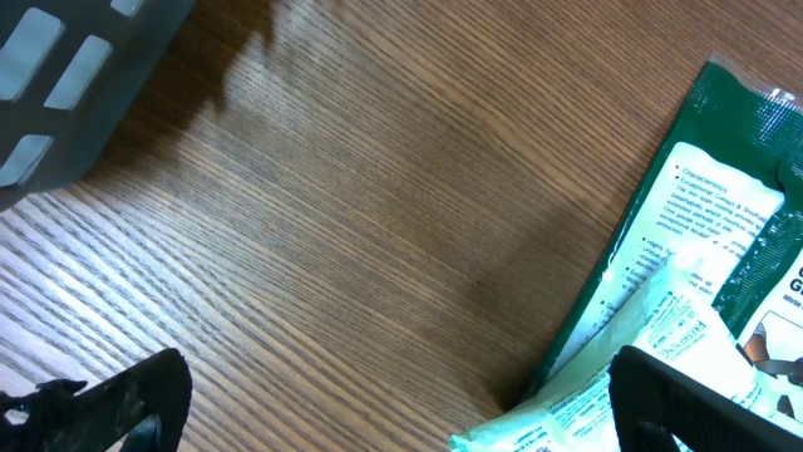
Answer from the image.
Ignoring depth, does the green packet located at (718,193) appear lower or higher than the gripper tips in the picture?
higher
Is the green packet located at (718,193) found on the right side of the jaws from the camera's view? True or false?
true
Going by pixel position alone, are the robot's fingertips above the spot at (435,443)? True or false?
true
